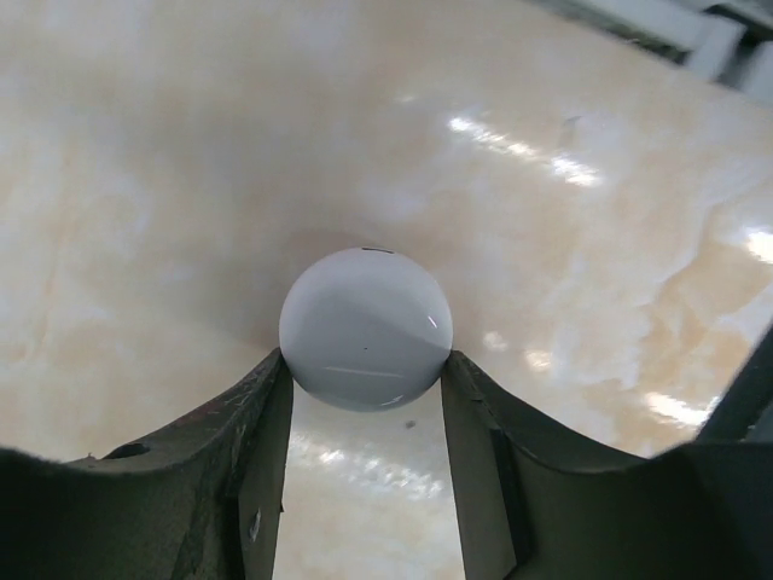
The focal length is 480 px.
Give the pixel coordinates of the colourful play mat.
Colourful play mat not found
Quick one: depth of the white puck? Roughly is fine. Don't use digits.
Five inches
